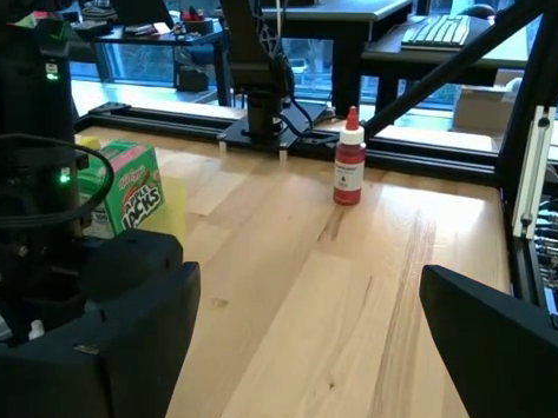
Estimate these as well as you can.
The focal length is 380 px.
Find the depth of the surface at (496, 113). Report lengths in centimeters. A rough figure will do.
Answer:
Close to 271 cm.
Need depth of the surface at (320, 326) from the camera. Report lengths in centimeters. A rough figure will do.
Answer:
About 32 cm from the camera.
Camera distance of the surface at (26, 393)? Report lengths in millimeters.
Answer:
Close to 43 mm.
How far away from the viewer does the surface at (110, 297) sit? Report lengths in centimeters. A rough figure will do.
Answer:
21 cm or so.
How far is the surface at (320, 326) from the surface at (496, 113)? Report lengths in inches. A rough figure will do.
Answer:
I get 115 in.
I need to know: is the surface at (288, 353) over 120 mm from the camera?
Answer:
yep
